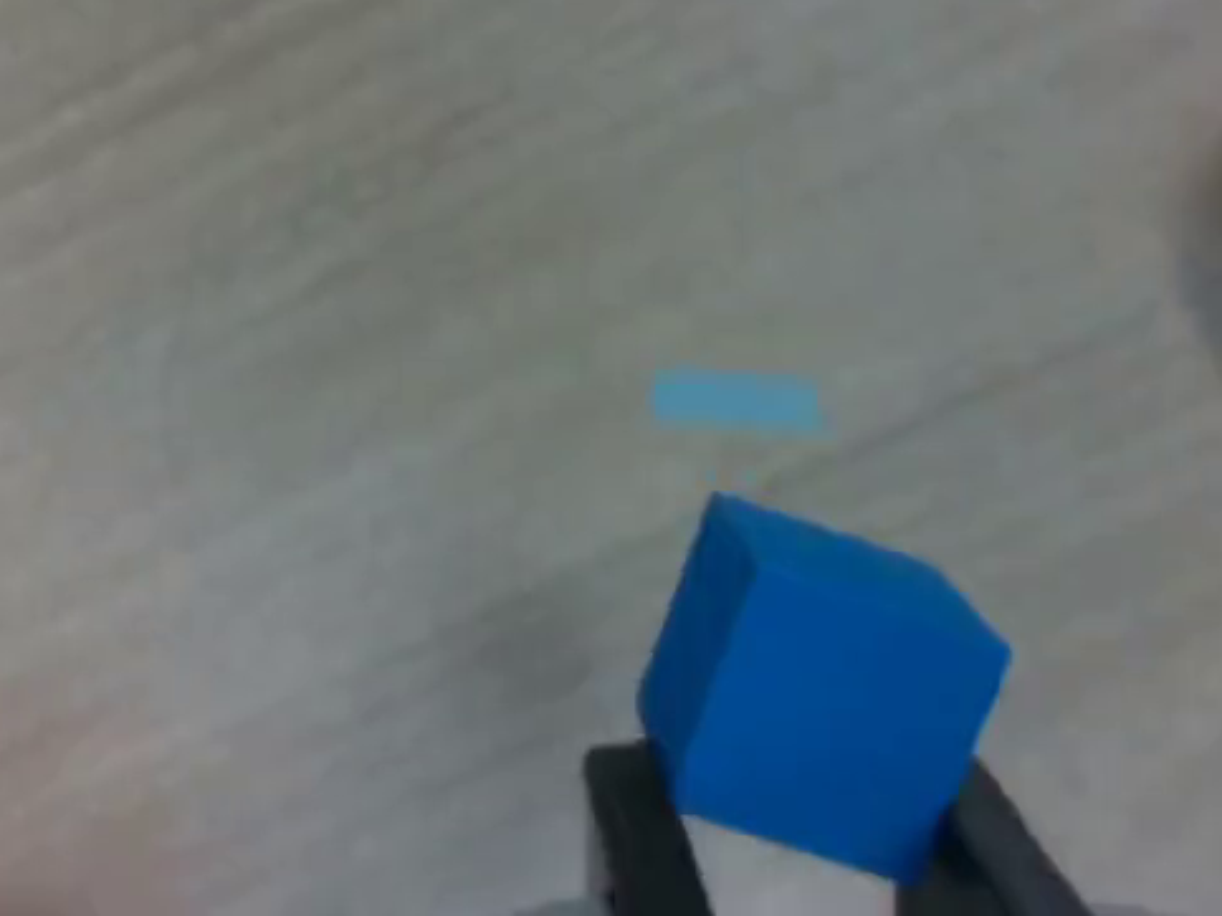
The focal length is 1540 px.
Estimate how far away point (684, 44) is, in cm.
19.7
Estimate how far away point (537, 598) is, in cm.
21.6
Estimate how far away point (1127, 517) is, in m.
0.22
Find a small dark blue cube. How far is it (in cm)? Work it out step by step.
Position in the image: (823, 676)
Edge pixels: (661, 636), (971, 746)
Apparent size = √((971 − 661)² + (746 − 636)²) = 329 px
Physical size ≈ 3.1 cm
Distance from the camera = focal length × physical size ÷ apparent size = 1540 × 3.1 ÷ 329 = 14.5 cm
